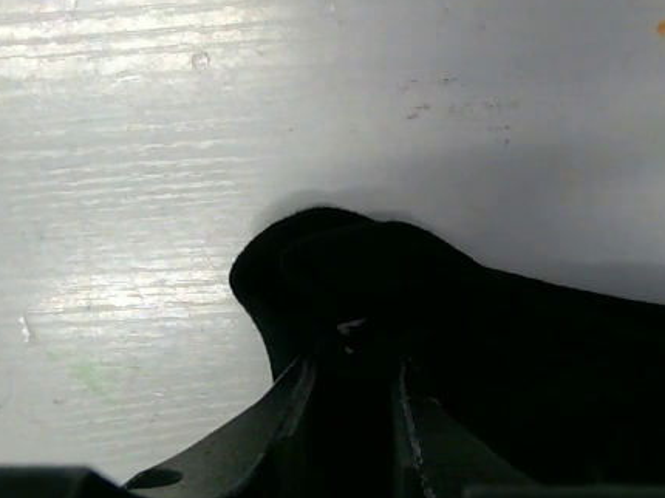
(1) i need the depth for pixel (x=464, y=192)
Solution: 15.2 cm
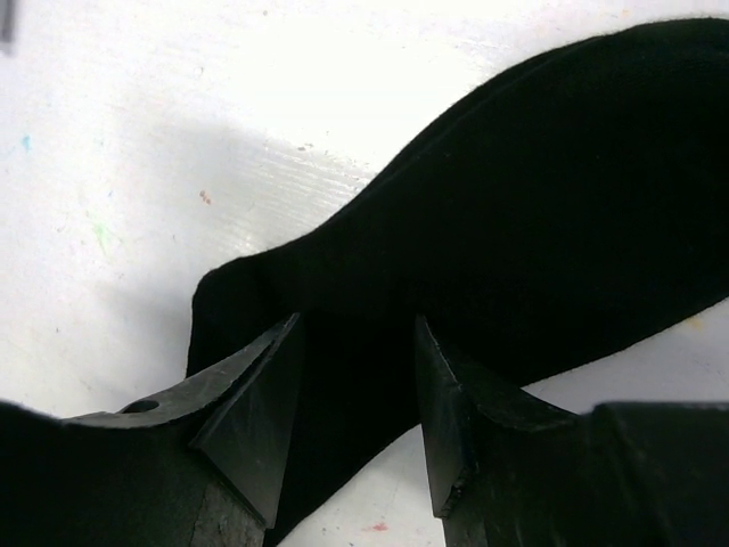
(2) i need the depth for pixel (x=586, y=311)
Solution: 12.8 cm
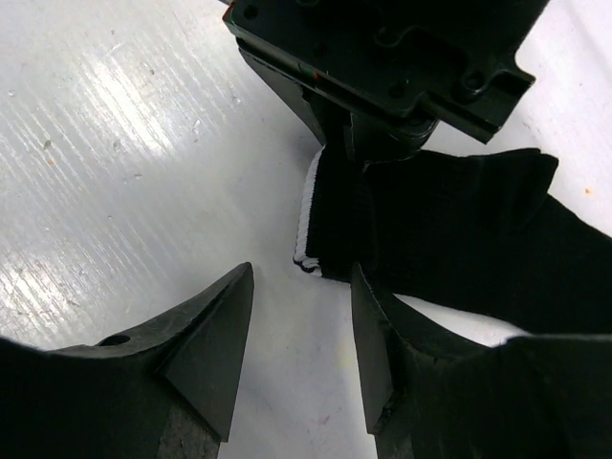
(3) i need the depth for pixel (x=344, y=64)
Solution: 8.5 cm
